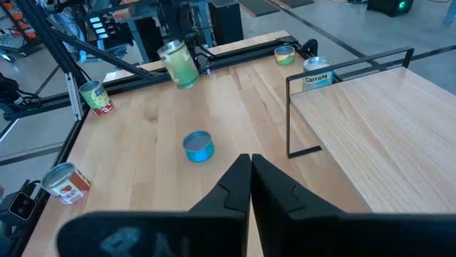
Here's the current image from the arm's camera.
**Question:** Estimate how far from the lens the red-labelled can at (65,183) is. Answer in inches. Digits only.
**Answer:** 17.4

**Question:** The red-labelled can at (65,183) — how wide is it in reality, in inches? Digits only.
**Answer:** 3.2

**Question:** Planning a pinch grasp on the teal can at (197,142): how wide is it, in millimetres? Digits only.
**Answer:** 59

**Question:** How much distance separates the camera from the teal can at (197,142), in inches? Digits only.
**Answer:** 19.8

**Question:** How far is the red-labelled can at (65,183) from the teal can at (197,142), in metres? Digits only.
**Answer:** 0.264

